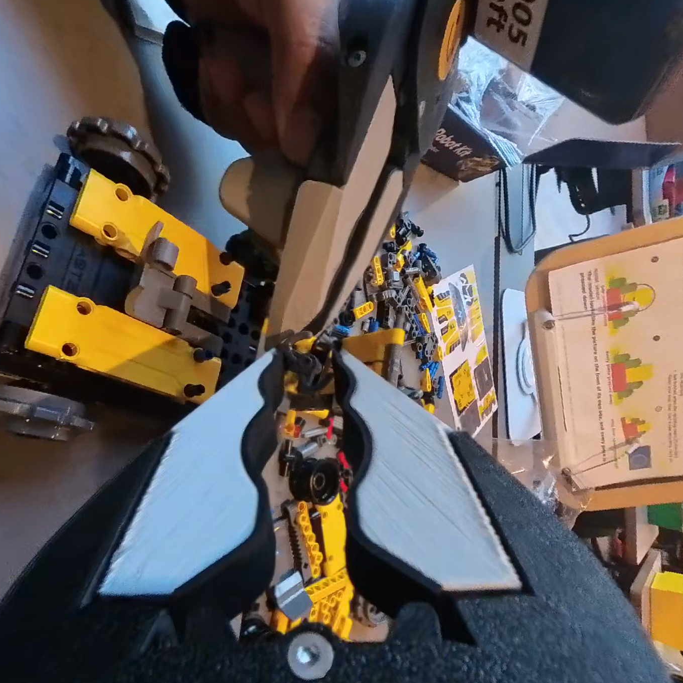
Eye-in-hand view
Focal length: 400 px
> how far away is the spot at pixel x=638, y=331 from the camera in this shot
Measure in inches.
19.1 in
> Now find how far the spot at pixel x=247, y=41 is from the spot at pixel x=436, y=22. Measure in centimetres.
7.5 cm
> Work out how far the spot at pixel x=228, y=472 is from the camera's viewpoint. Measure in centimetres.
8.0 cm
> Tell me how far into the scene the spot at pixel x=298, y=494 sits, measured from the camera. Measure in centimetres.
25.0 cm
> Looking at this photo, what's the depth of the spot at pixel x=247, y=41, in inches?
7.2 in
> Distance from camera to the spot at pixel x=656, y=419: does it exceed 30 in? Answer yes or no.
no
